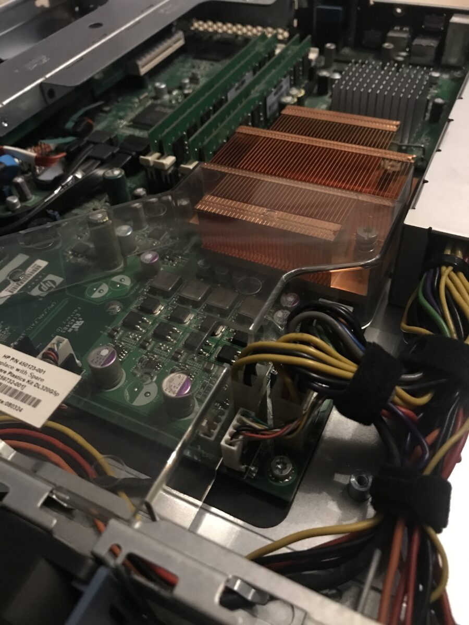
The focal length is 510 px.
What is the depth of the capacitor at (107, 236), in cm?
22.1
